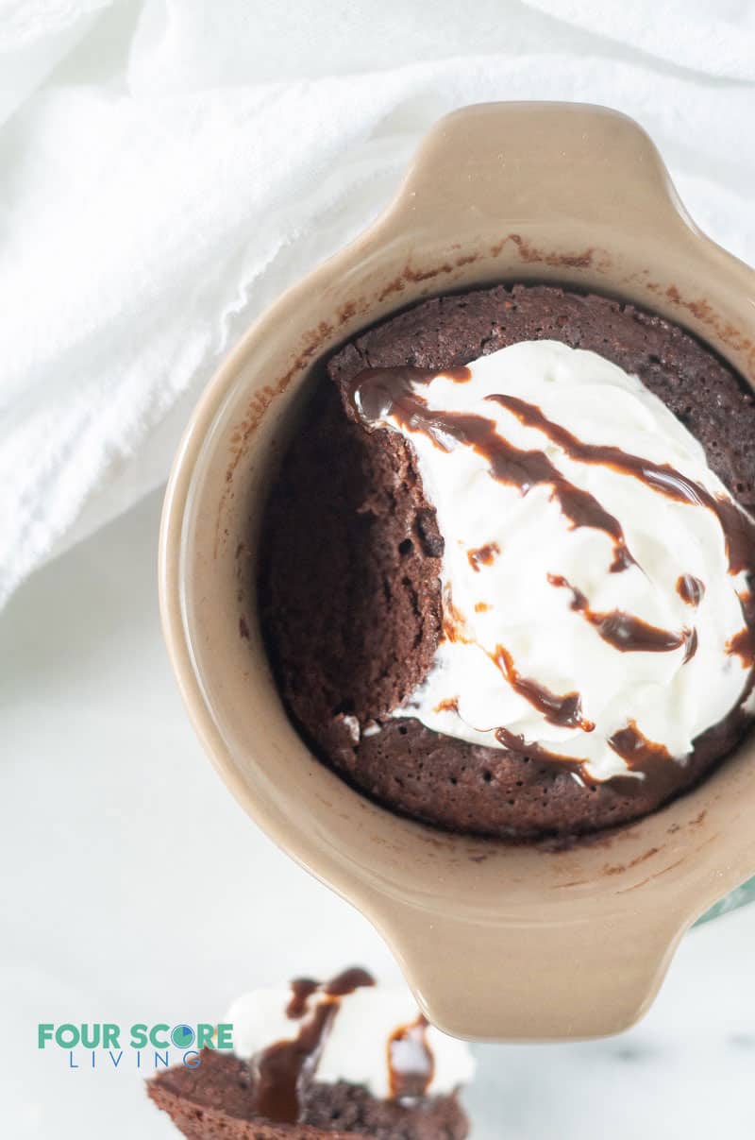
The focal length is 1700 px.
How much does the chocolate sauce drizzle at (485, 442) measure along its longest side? approx. 44mm
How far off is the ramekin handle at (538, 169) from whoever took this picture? approx. 230mm
